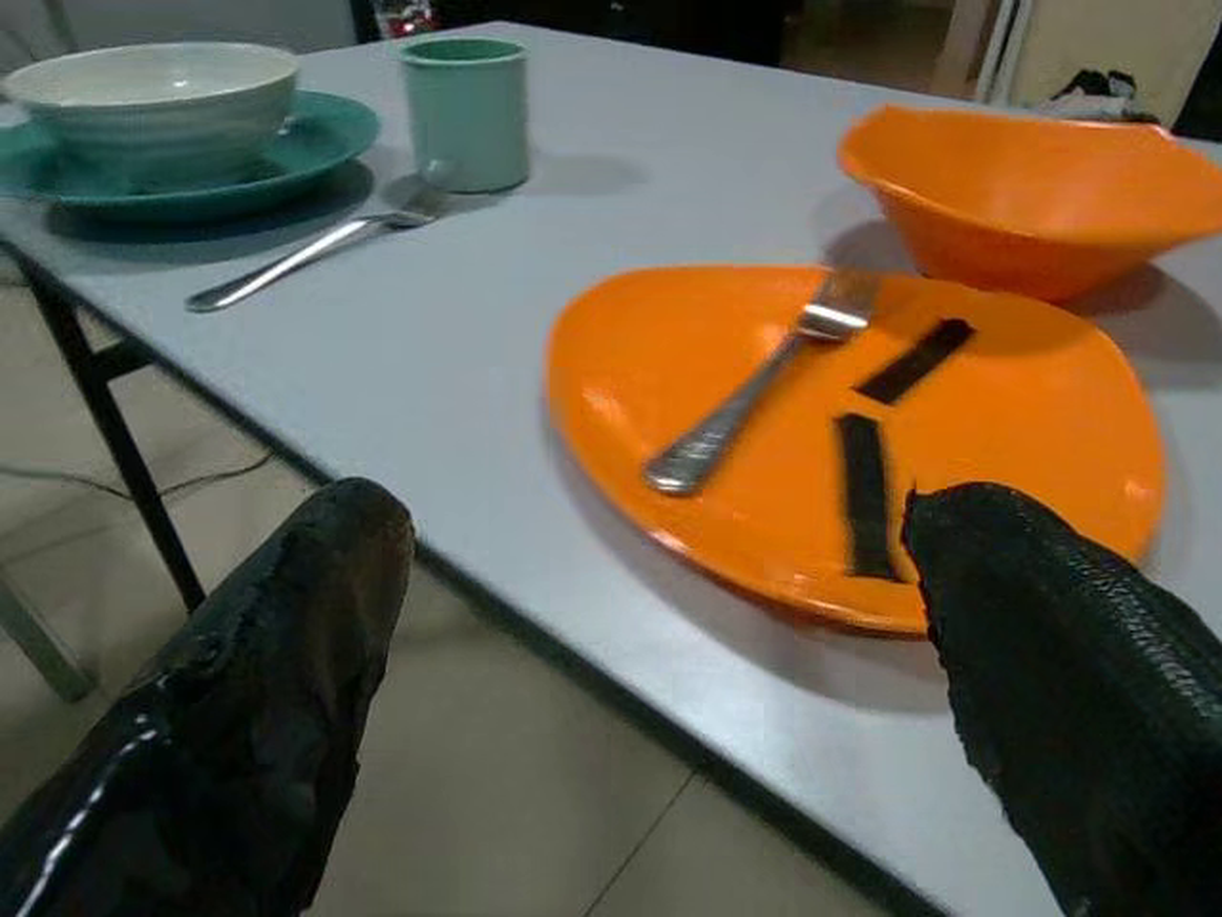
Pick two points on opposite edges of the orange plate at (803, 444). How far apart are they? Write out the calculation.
Actual span ~ 19.7 cm
Endpoints: (554, 420), (1164, 481)
Span in the image = sqrt((1164 - 554)**2 + (481 - 420)**2) = 613 px
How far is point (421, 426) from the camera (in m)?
0.30
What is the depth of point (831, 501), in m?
0.26
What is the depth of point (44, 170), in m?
0.46
